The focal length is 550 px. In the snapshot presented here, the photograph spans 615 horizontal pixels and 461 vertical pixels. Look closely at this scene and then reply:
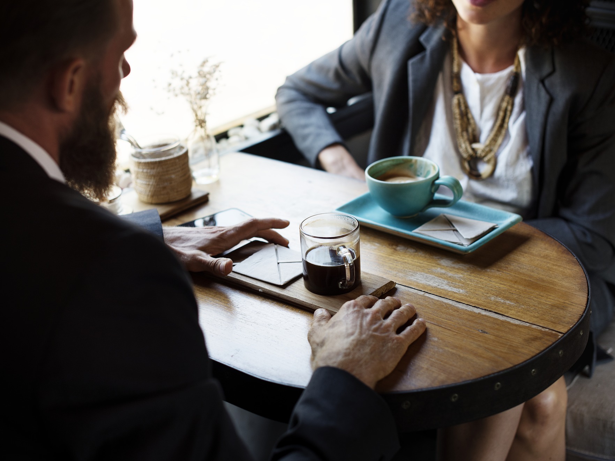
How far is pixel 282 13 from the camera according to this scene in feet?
8.04

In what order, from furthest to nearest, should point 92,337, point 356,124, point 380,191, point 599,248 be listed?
point 356,124 > point 599,248 > point 380,191 > point 92,337

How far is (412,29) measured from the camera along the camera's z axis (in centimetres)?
185

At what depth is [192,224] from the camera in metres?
1.29

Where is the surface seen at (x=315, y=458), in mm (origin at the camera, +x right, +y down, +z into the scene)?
(10, 291, 700)

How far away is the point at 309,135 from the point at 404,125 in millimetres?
339

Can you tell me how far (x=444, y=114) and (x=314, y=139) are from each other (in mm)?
449

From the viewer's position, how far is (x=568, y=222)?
156cm

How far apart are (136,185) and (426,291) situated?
2.73 ft

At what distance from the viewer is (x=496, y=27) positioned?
1723mm

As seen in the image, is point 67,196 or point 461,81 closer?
point 67,196

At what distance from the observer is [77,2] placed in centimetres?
64

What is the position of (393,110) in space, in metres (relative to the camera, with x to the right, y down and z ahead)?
(0.30, -0.42, 1.90)

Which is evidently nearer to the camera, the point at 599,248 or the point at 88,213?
the point at 88,213

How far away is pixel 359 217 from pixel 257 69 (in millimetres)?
1397

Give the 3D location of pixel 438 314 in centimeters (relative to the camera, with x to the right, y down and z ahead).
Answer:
(22, 14, 93)

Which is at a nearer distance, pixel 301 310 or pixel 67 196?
pixel 67 196

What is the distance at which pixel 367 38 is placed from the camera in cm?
193

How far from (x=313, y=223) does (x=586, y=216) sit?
0.89 metres

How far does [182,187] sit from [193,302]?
2.62 ft

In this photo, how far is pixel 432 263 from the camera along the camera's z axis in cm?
110

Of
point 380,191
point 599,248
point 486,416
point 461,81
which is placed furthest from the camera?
point 461,81

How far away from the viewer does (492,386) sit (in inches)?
31.2
